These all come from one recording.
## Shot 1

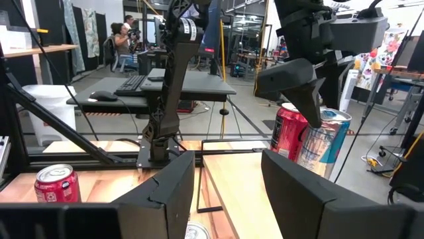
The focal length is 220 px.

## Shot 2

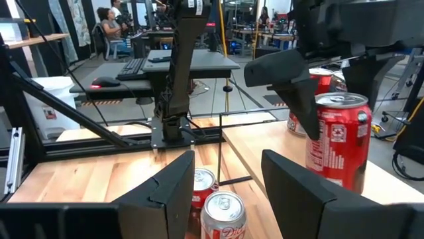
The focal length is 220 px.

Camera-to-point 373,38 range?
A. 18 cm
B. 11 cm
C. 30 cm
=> A
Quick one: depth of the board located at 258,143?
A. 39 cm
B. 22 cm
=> A
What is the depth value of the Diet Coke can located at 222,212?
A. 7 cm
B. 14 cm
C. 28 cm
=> C
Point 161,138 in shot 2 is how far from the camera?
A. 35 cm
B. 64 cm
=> B
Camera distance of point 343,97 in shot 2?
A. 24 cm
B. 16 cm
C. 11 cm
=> A
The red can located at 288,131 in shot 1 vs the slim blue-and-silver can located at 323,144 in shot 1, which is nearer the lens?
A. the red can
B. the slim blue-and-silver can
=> B
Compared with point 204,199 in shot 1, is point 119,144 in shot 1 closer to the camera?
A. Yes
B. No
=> B
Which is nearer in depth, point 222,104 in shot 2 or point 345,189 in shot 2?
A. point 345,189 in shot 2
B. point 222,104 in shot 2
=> A
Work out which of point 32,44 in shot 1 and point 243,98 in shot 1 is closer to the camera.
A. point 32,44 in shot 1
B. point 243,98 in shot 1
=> A
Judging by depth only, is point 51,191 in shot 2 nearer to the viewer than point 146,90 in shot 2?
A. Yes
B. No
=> A
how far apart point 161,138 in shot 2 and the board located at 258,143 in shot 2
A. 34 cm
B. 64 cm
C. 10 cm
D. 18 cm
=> A
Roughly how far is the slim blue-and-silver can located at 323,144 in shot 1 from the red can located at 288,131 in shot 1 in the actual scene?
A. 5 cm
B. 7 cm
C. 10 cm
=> B
